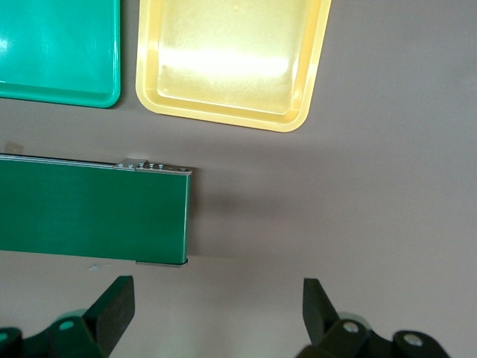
Query: find the forward offset of the yellow tray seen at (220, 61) from the fingertips along the approach axis
Result: Only counting the approach direction, the yellow tray is forward of the fingertip plane by 31.1 centimetres.
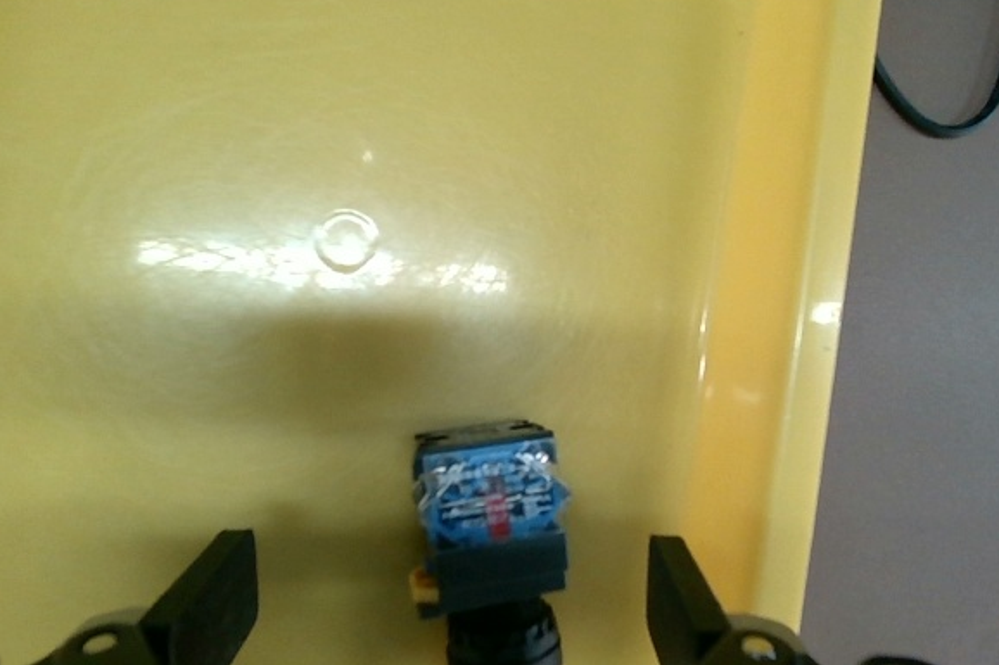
Query: find the forward offset of the yellow tray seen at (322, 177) from the fingertips along the approach axis
Result: Only counting the approach direction, the yellow tray is forward of the fingertip plane by 2.7 centimetres.
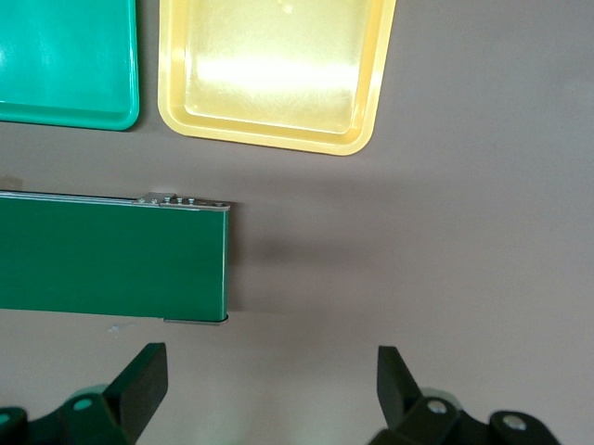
Query: find the forward offset of the yellow tray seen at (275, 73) from the fingertips along the approach axis
Result: Only counting the approach direction, the yellow tray is forward of the fingertip plane by 31.4 centimetres.
